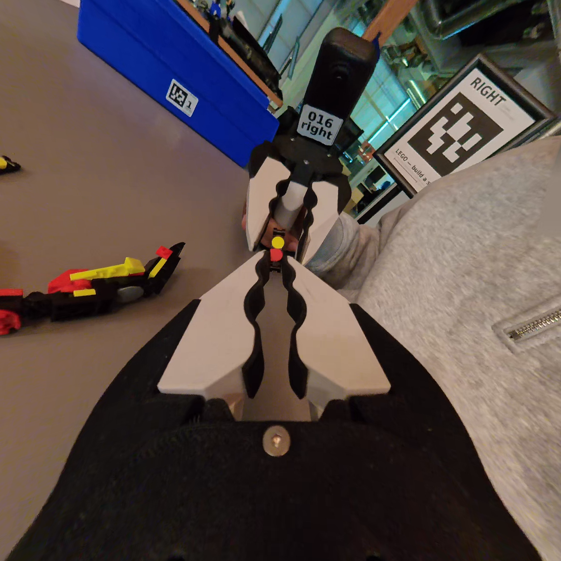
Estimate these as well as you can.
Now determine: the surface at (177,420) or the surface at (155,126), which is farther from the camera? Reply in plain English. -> Out of the surface at (177,420) and the surface at (155,126), the one further from the camera is the surface at (155,126).
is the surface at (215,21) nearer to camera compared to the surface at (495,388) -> No
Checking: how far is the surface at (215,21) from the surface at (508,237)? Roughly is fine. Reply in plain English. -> A straight line from the surface at (215,21) to the surface at (508,237) would be 170 cm long.
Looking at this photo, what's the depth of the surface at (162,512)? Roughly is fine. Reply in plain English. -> Looking through the camera, the surface at (162,512) is about 4 cm away.
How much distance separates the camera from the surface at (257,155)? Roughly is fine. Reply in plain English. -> The scene depth at the surface at (257,155) is 20 cm.
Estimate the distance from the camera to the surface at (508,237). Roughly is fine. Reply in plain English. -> Relative to the camera, the surface at (508,237) sits at a depth of 21 cm.
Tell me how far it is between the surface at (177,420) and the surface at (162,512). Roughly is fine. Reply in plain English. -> A straight line from the surface at (177,420) to the surface at (162,512) would be 2 cm long.
